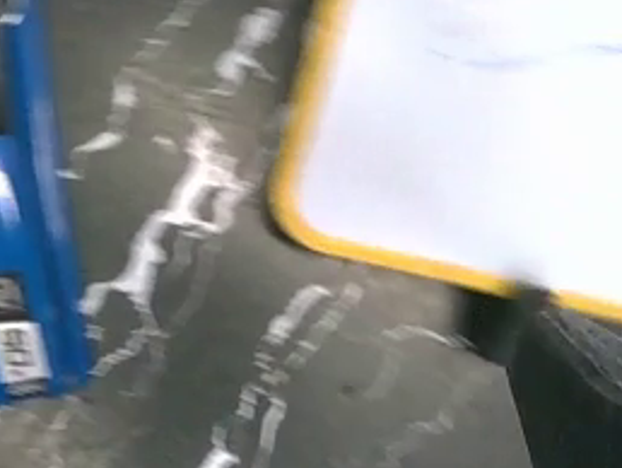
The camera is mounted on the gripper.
<question>What's the difference between how far pixel (345, 293) is and how far pixel (34, 208) is from the camera? No need to be exact. Spell it out.</question>
<answer>fifty-one millimetres</answer>
<question>Which is closer to where the photo was taken from, pixel (560, 109) or pixel (196, 199)?</question>
<answer>pixel (560, 109)</answer>
<question>please estimate depth for pixel (242, 283)
No need to be exact. Spell it out.</question>
<answer>three hundred twenty-five millimetres</answer>
<question>Pixel (18, 117) or pixel (143, 172), which one's closer?</question>
<answer>pixel (18, 117)</answer>
